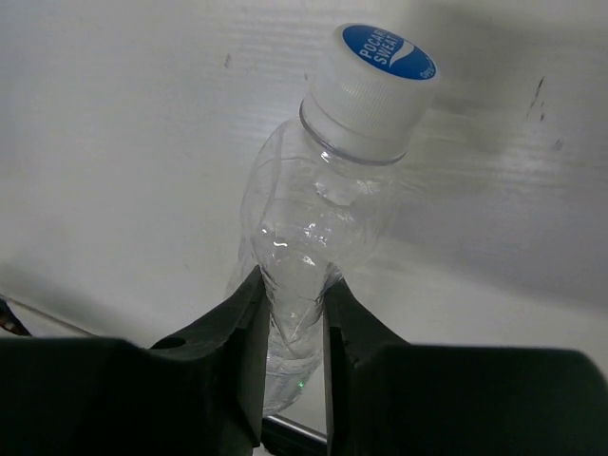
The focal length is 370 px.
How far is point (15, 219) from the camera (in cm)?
34.6
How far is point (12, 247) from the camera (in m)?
0.393
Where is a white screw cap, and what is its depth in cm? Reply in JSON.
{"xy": [370, 94], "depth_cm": 10.7}
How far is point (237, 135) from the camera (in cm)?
17.8
